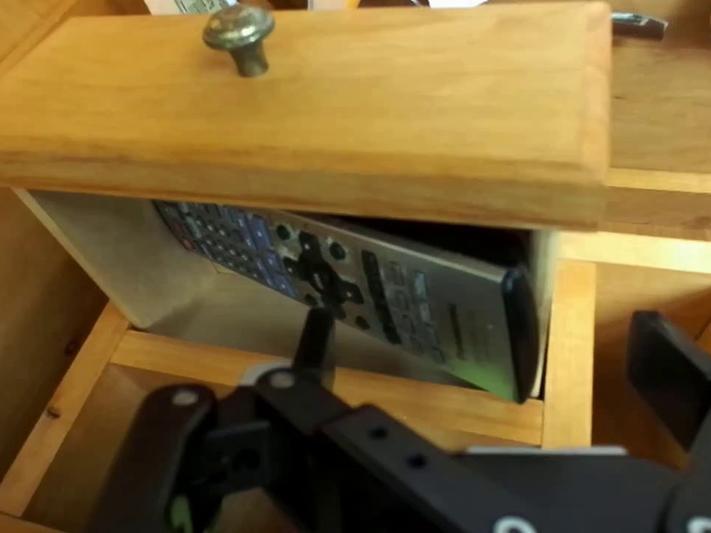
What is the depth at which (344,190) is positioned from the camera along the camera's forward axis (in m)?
0.130

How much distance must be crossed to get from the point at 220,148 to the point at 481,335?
8.5 centimetres

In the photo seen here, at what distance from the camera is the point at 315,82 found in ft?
0.481

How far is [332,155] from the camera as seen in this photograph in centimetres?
12.7

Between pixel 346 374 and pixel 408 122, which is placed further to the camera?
pixel 346 374

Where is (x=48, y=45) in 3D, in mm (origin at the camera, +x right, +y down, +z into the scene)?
(-113, -82, 206)

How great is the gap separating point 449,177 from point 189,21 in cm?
12.4

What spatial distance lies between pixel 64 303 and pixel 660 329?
34.4 cm

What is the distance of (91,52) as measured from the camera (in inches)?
7.59

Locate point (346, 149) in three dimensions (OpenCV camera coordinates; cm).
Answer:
(-0.2, -2.7, 12.6)

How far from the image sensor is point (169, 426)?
100mm

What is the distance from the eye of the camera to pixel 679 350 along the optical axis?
12.9 centimetres

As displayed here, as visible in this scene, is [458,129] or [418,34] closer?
[458,129]

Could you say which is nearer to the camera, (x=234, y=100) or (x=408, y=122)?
(x=408, y=122)

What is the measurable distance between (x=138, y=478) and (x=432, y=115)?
0.310 feet

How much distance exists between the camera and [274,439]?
11.3 centimetres

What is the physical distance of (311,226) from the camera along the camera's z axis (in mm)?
162

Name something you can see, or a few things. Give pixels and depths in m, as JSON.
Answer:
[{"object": "remote", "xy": [416, 303], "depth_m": 0.158}]
